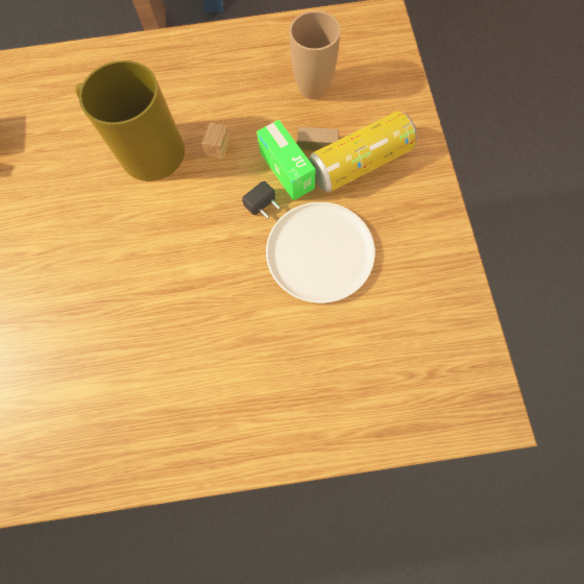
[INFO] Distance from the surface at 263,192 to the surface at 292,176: 0.045 m
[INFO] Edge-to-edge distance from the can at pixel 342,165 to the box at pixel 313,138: 0.006 m
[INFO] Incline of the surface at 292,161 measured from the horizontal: 0 deg
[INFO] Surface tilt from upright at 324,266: 90 deg
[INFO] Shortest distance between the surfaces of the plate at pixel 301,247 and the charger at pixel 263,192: 0.009 m
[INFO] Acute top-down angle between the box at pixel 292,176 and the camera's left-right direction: 59 deg
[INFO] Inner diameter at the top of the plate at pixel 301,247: 0.131 m
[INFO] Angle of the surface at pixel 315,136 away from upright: 88 deg
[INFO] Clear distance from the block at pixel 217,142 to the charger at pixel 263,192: 0.073 m
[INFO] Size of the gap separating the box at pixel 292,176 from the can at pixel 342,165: 0.006 m
